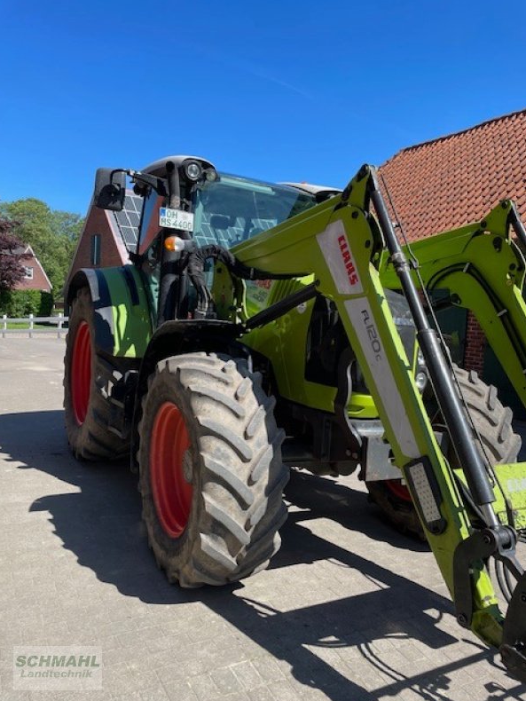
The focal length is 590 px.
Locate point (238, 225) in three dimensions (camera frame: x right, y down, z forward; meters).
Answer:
(-0.20, -0.98, 4.63)

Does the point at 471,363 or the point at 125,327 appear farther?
the point at 471,363

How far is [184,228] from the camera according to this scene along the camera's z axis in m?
4.19

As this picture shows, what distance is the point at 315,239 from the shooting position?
2995 mm

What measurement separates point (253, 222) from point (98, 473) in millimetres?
2560

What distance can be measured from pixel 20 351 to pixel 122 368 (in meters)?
13.6

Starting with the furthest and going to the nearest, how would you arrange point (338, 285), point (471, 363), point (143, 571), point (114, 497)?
point (471, 363)
point (114, 497)
point (143, 571)
point (338, 285)

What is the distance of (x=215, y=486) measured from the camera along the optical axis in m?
2.74

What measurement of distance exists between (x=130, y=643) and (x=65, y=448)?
374cm

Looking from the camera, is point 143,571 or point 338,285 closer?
point 338,285

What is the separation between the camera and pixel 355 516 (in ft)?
14.5

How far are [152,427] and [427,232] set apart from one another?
8582mm

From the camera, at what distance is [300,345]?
353 cm

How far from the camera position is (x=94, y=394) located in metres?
4.86

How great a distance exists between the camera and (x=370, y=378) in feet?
8.41

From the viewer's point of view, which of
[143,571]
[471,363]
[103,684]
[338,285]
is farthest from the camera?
[471,363]

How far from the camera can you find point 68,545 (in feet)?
11.9

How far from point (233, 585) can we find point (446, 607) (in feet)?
3.69

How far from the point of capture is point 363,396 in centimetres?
326

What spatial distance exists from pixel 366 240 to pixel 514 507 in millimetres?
1297

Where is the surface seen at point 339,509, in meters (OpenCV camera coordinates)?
(0.59, 1.23, 4.54)

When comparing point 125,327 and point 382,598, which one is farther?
point 125,327

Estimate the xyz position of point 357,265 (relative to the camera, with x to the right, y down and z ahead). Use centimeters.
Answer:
(42, -38, 264)
